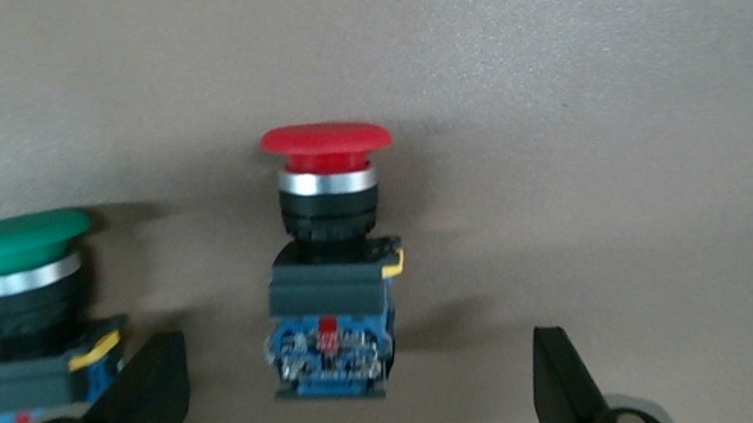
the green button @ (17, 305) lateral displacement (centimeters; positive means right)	-10
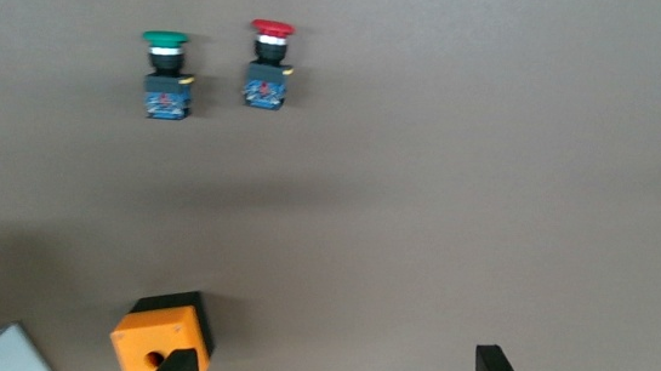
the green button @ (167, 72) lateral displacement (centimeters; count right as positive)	-17
